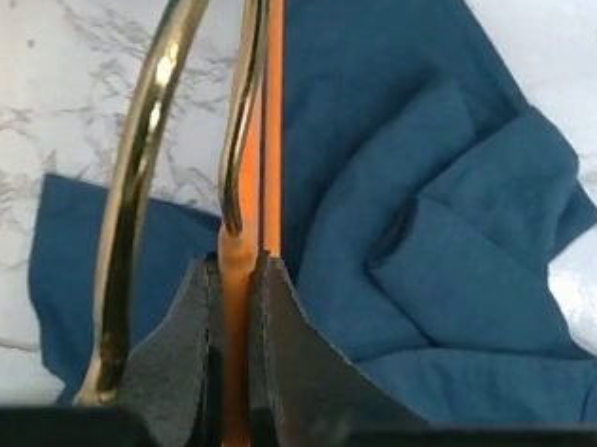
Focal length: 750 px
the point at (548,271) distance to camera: 36.6 cm
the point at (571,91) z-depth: 38.2 cm
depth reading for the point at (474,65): 37.3 cm
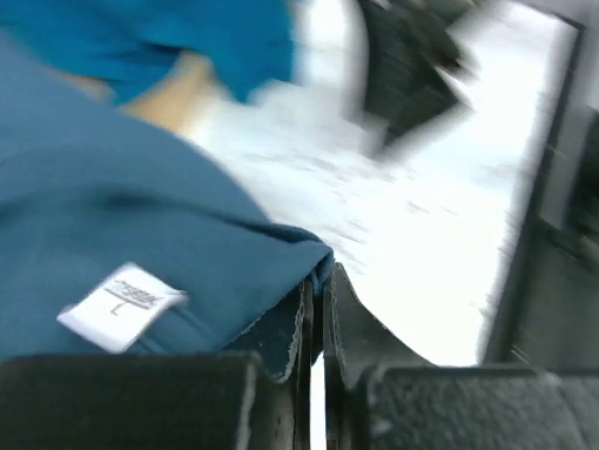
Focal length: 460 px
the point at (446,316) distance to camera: 46.9 cm
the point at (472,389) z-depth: 3.3 cm
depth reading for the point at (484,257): 49.0 cm
